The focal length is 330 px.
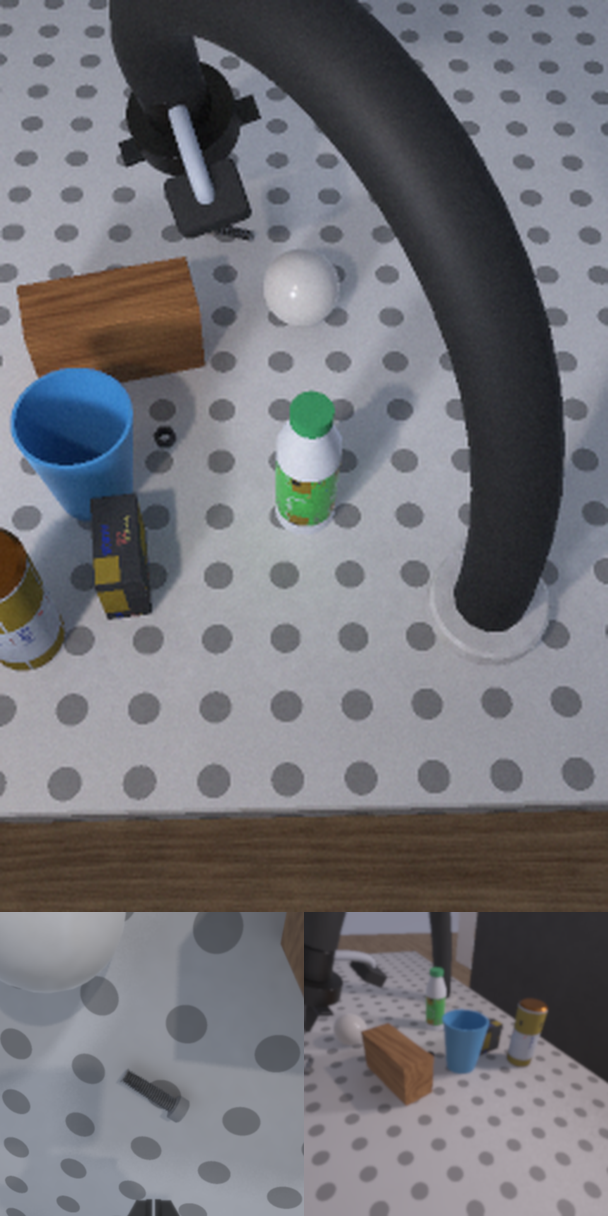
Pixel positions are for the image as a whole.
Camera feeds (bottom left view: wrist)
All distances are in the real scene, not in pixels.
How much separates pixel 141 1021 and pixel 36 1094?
0.331 ft

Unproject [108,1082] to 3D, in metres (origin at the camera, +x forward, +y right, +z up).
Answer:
(0.211, -0.028, -0.012)

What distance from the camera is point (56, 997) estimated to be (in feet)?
0.618

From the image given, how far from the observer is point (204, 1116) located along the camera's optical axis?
0.677ft

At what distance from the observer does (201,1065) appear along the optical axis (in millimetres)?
188

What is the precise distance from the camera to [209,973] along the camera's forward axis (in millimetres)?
161

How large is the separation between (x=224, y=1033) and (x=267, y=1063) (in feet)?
0.093

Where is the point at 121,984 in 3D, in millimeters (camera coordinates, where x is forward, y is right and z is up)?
(175, -16, 42)

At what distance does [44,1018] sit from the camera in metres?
0.198

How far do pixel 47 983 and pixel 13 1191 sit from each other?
0.816ft

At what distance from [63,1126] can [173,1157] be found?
0.084m

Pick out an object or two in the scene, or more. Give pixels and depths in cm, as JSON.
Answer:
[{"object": "bolt", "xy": [158, 1095], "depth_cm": 19.3}]

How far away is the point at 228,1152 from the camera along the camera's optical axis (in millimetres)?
217

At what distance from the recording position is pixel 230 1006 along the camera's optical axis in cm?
16.7

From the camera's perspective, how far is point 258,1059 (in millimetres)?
178
